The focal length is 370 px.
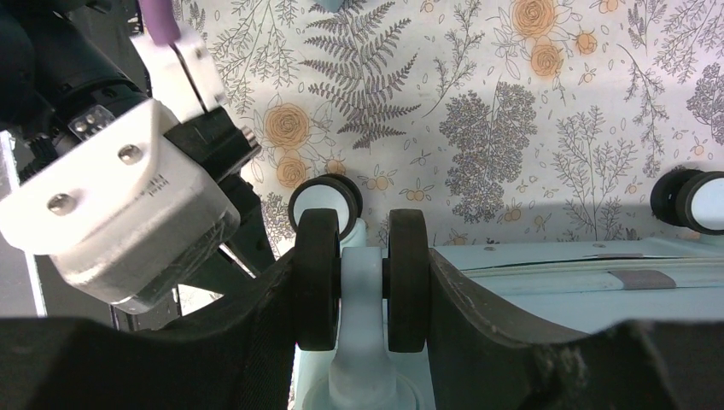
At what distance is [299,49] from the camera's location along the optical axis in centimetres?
31.6

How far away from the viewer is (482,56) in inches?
12.82

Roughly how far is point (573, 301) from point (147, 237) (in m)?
0.213

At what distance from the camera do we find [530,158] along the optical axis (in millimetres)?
345

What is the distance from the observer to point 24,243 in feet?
0.290

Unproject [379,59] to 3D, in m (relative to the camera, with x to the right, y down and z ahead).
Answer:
(0.012, -0.131, 0.321)

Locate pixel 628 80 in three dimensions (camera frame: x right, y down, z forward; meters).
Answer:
(0.243, -0.119, 0.337)

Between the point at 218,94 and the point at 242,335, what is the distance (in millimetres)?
67

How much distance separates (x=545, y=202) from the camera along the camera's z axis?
0.353 metres

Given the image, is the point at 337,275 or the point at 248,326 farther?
the point at 337,275

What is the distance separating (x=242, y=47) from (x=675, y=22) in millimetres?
387

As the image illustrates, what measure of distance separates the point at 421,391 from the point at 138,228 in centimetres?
11.5

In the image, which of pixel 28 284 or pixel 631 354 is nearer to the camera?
pixel 631 354

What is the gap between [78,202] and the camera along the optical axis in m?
0.092

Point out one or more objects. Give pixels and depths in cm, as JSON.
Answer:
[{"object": "shell", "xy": [580, 290], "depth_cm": 21.6}, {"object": "twin black wheel", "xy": [318, 278], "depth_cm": 12.6}]

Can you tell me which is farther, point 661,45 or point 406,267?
point 661,45

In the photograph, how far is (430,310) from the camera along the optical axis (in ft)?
0.389

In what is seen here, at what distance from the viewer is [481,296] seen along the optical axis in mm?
92
